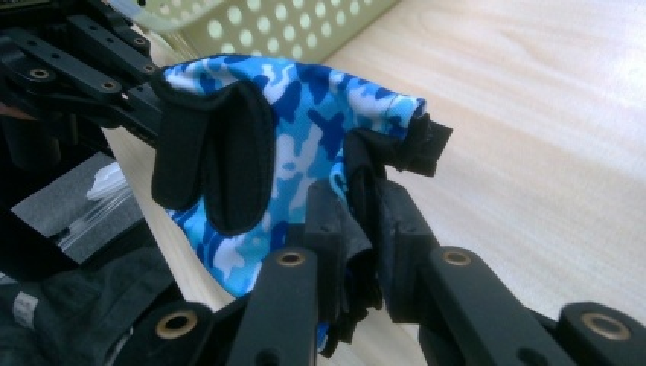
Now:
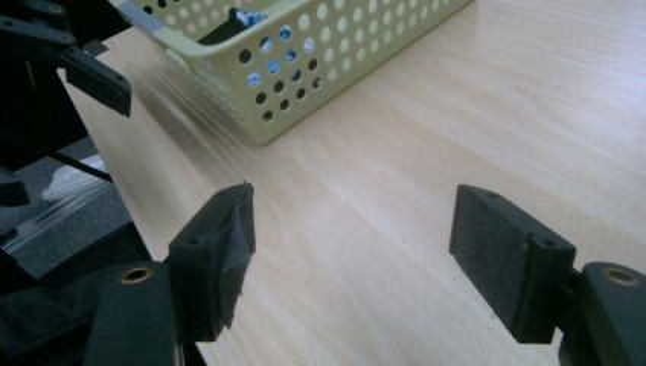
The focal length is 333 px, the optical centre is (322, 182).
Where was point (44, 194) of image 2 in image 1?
[89, 194]
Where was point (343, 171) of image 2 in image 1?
hidden
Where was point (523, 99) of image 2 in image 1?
[510, 44]
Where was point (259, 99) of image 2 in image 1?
hidden
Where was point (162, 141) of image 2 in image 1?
hidden
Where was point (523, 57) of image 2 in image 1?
[513, 0]
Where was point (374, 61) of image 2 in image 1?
[356, 24]
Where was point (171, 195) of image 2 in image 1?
hidden
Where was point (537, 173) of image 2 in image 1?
[519, 116]
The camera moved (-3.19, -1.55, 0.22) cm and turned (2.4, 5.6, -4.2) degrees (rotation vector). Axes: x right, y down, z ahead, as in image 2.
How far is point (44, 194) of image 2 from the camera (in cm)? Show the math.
Same point in image 1: (89, 194)
Lens distortion: small
Without the rotation = (89, 194) rotated by (-2.4, -5.6, 4.2) degrees = (36, 190)
Parallax in x = 36 − 44 = -8 px, too small to triangulate
Depth by eye ≈ 118.8 cm
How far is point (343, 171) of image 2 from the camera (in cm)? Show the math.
Same point in image 1: hidden, so can't triangulate
Depth by eye ≈ 21.8 cm
